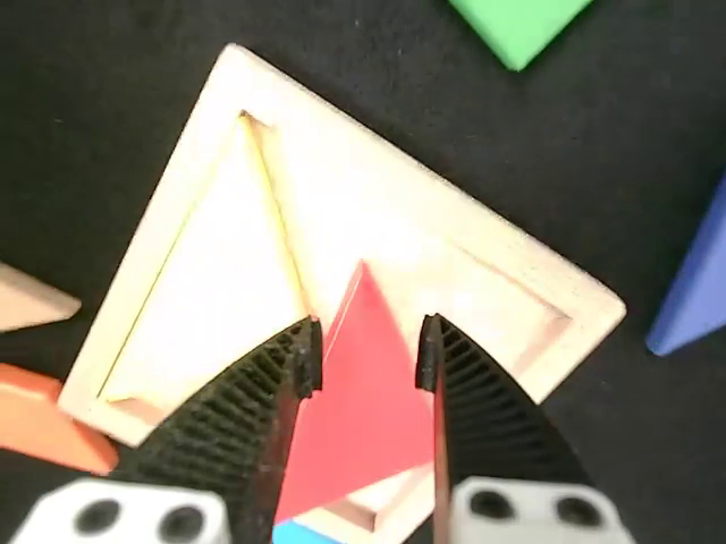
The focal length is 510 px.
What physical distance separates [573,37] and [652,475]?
14.8 cm

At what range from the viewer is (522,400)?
0.10 m

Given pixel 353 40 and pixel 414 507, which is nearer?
pixel 353 40

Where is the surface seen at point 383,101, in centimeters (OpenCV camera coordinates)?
(0.7, -4.1, 13.0)

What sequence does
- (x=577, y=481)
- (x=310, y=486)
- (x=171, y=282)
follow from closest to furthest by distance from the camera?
(x=577, y=481), (x=171, y=282), (x=310, y=486)

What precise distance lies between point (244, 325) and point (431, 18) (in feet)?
0.32

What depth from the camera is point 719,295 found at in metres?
0.14

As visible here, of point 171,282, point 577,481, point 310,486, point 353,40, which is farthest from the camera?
point 310,486

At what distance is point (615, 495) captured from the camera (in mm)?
183

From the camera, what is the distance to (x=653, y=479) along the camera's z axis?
18.0cm

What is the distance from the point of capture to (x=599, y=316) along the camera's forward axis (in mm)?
147

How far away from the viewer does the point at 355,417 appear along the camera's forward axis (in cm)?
16.4

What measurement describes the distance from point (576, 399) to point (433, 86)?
10.8 centimetres

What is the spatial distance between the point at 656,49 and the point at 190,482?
13.6 cm

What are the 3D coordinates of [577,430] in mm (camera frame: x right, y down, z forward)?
(73, 55, 171)

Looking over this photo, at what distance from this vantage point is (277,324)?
0.512 ft

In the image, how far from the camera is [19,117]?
134 mm

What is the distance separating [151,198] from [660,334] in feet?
0.48

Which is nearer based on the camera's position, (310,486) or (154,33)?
(154,33)

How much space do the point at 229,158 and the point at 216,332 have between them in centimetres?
5.5

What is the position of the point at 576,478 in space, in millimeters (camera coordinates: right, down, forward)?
(34, 34, 81)

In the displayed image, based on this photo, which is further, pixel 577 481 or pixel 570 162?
pixel 570 162

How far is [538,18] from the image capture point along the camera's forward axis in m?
0.12
